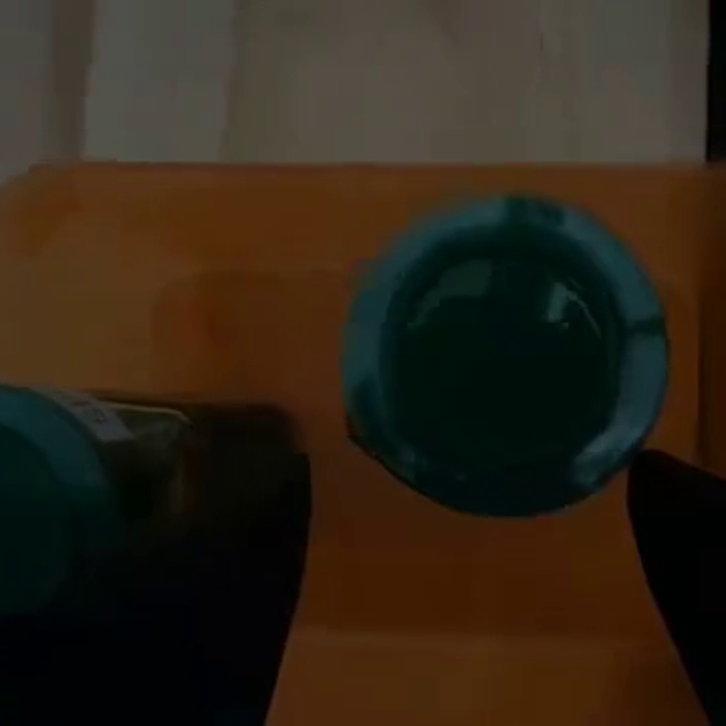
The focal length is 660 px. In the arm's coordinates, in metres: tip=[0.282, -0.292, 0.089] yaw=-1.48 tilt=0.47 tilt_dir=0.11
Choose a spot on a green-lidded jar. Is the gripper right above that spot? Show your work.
Green-lidded jar: at (503, 364)
Going straight down, the gripper lands at: (472, 483)
Offset right in the image ~ 0.003 m
Offset up in the image ~ 0.018 m
Image right, in the arm's axes = (cos(yaw), sin(yaw)) = (cos(-1.48), sin(-1.48)) = (0.091, -0.996)
Image up, in the arm's axes = (-sin(yaw), cos(yaw)) = (0.996, 0.091)
Move = offset right * image right + offset up * image up = 0.003 * (0.091, -0.996) + 0.018 * (0.996, 0.091) = (0.018, -0.001) m
Goal = tip + move = (0.282, -0.292) + (0.018, -0.001) = (0.300, -0.293) m
Distance to move = sqrt(0.018**2 + (-0.001)**2) = 0.018 m
Lined up (within 0.02 m)? 0.018 < 0.02, so yes
